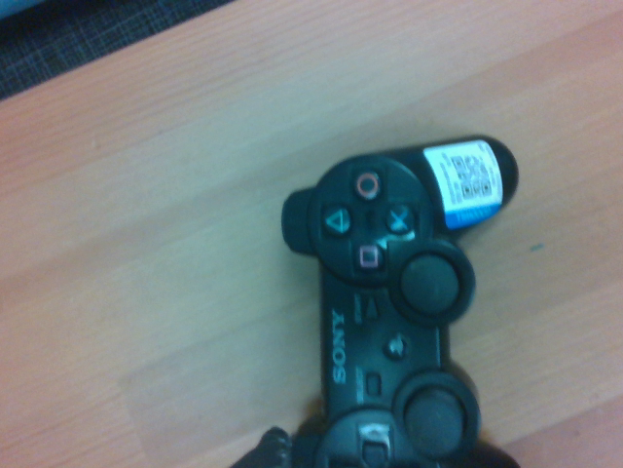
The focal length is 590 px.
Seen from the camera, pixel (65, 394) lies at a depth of 23.8 cm.
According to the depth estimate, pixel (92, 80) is 24.1 cm from the camera.
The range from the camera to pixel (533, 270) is 23.1 cm.
